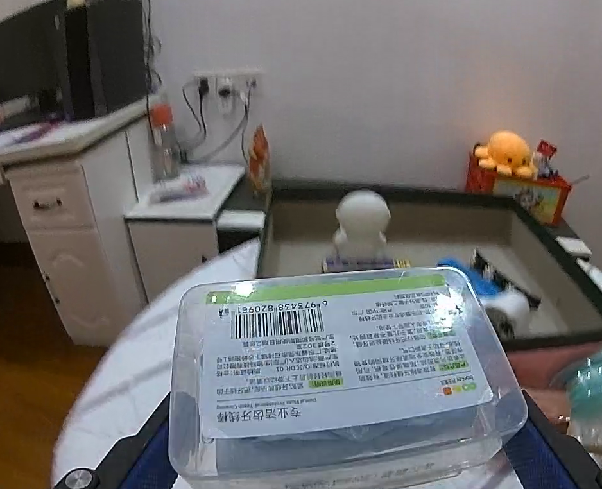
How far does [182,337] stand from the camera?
96 mm

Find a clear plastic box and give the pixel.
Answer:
(339, 377)

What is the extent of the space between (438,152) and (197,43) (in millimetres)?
921

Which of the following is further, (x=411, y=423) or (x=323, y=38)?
(x=323, y=38)

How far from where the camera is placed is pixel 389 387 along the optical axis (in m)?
0.084

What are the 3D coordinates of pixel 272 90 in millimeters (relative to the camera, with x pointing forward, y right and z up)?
(1275, -105, 526)

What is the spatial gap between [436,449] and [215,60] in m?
1.389

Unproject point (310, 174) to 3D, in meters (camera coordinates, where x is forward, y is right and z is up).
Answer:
(1.408, 0.033, 0.250)

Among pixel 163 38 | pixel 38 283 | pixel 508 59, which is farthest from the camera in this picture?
pixel 38 283

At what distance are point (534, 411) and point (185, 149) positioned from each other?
1456mm

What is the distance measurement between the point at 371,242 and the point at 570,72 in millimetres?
1301

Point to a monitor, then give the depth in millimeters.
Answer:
(31,119), 1151 millimeters

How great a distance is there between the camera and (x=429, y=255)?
0.394 metres

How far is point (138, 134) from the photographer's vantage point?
3.856ft

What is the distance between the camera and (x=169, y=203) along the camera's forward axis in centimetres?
117.6

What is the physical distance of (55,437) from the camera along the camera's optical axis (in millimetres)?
909

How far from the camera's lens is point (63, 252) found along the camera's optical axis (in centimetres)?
103.0

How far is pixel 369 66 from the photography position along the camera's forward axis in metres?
1.199

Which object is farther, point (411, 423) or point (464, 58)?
point (464, 58)
